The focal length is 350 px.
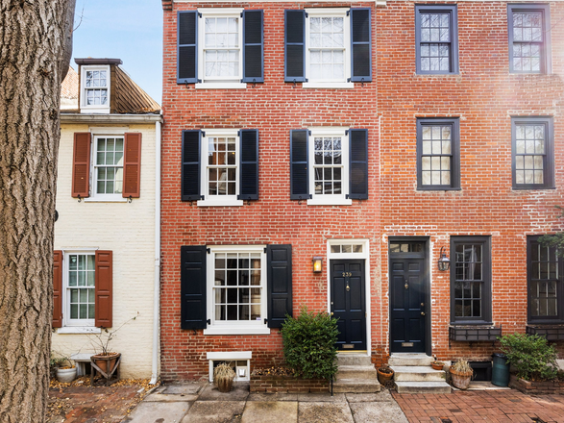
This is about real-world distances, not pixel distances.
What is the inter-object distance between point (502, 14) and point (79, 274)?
11.9 metres

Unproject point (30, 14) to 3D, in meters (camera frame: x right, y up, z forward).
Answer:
(-2.15, 1.68, 2.92)

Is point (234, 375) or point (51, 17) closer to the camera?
point (51, 17)

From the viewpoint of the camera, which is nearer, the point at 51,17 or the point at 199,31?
the point at 51,17

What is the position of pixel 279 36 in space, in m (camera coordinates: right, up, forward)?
(-0.07, 4.25, 8.43)

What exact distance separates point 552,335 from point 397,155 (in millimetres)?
5367

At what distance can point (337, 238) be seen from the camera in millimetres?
8261

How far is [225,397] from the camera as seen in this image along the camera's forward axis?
282 inches

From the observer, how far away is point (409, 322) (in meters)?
8.33

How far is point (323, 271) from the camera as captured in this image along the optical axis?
26.9 ft

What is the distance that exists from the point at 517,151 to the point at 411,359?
554 cm

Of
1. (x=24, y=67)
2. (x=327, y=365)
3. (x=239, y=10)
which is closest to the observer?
(x=24, y=67)

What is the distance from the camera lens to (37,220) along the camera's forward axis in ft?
9.30

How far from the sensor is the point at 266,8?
8430mm

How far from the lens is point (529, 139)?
8.57 m

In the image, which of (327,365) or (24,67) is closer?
(24,67)

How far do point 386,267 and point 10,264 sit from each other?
7287 mm

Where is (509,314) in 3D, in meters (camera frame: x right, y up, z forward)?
(5.28, -2.40, 8.22)

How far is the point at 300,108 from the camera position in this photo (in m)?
8.36

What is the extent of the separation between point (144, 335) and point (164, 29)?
24.0 ft

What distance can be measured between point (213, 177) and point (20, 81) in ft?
18.4

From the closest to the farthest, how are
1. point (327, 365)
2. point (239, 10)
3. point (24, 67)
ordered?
point (24, 67)
point (327, 365)
point (239, 10)

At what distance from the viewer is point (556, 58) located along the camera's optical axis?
854 centimetres
